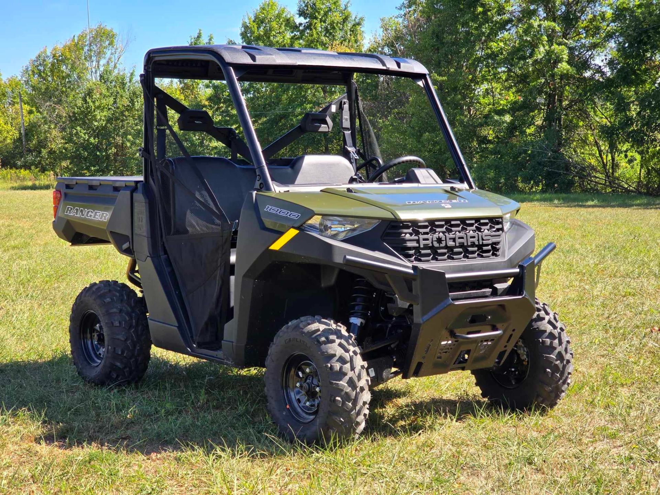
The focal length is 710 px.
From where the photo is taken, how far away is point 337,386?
11.3 feet

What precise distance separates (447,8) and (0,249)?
27.1m

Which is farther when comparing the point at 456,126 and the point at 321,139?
the point at 456,126

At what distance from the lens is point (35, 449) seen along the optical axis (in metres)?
3.85

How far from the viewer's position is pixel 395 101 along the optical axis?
21328 millimetres

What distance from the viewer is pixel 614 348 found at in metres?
5.69

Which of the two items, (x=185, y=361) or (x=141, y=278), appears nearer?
(x=141, y=278)

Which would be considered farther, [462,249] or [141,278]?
[141,278]

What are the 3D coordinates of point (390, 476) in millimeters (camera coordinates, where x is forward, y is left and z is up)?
(3336, -287, -1082)

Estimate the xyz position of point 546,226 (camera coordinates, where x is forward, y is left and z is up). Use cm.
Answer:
(1541, -472, 46)

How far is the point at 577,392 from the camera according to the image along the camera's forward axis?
4.71 metres

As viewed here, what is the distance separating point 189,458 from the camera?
3635mm

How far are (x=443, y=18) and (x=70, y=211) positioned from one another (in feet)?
102

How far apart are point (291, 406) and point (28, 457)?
1.42 metres

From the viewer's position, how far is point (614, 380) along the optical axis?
495cm

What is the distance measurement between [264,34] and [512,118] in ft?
53.3

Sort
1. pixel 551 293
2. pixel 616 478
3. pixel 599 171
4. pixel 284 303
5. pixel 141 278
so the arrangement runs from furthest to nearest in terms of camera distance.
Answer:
pixel 599 171 > pixel 551 293 > pixel 141 278 > pixel 284 303 > pixel 616 478

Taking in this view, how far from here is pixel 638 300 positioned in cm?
730

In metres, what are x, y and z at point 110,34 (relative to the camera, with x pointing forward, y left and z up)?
(58.12, 18.06, 17.56)

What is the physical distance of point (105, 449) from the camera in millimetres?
3811

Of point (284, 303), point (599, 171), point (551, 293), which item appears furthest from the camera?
point (599, 171)

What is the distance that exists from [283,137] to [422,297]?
216cm

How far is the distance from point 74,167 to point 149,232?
43830mm
